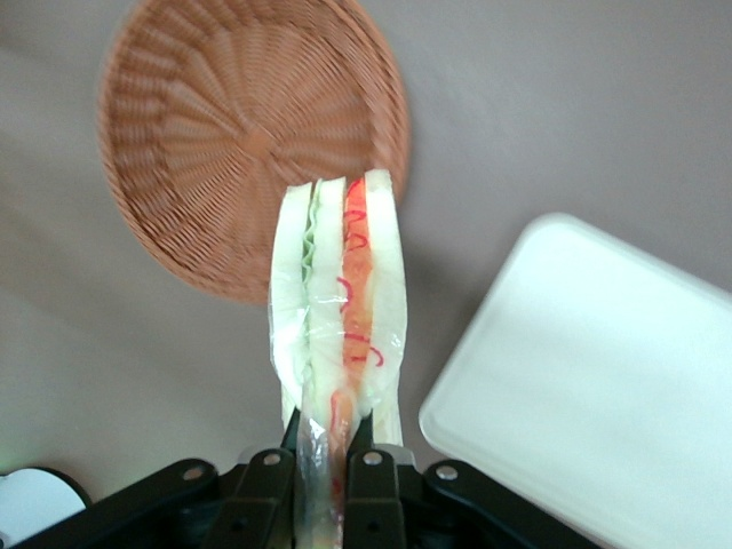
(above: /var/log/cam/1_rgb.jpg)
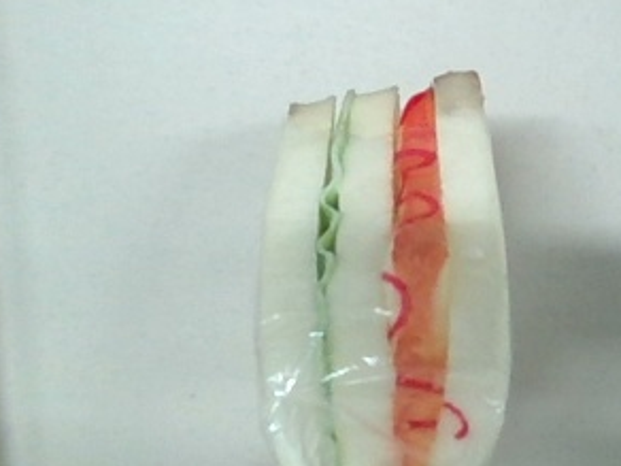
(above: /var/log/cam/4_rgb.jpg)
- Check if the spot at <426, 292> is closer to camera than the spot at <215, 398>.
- Yep
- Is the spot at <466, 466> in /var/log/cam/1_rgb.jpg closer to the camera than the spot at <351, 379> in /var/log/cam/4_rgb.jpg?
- Yep
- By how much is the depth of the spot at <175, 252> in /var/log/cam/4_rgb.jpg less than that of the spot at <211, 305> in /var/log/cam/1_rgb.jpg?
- 0.219 m
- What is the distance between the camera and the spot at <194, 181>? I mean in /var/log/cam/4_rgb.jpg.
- 0.267 m
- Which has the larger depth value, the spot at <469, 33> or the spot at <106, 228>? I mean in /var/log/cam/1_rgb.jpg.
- The spot at <106, 228>
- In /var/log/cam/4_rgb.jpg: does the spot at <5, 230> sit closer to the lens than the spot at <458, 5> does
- Nope
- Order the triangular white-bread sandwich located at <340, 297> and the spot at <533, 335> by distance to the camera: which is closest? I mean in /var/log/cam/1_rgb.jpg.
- The triangular white-bread sandwich located at <340, 297>
